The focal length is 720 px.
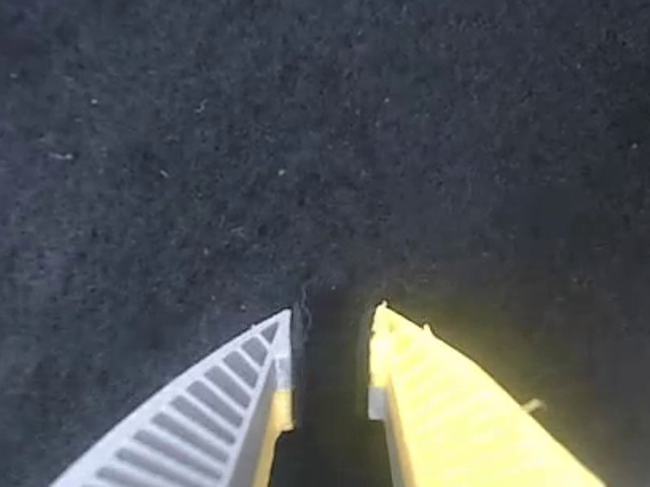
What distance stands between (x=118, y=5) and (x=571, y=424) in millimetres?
112

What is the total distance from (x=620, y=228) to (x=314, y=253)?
0.191 feet

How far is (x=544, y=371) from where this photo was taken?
0.136 meters

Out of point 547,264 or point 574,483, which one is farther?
point 547,264

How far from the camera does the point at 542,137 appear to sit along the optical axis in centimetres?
13.2

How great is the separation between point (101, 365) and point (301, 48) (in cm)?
6.6

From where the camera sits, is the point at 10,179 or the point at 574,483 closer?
the point at 574,483

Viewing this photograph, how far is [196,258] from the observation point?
0.130m

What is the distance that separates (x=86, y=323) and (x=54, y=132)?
33 millimetres

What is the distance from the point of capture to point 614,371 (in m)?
0.137

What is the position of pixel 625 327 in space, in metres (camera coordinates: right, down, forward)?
(0.058, 0.016, 0.136)

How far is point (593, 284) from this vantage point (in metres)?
0.135

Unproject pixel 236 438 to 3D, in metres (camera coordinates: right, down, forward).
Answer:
(-0.012, 0.026, 0.100)

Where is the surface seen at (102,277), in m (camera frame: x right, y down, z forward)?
(-0.038, 0.006, 0.129)

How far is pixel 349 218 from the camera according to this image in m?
0.131

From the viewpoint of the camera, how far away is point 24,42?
0.124 meters

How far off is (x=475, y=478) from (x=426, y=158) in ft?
0.208

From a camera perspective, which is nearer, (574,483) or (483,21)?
(574,483)

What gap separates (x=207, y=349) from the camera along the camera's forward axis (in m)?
0.131

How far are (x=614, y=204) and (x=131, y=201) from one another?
0.289ft

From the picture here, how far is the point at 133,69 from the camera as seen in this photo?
0.413ft
